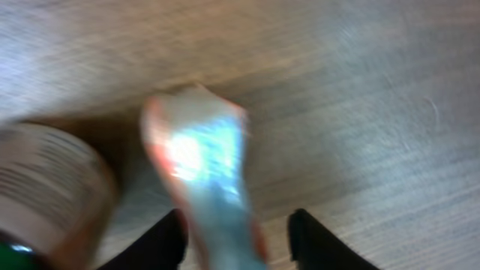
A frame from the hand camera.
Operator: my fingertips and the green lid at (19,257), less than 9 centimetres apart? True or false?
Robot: True
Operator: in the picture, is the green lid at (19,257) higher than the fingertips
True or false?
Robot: False
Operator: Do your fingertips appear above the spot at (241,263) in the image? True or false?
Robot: True
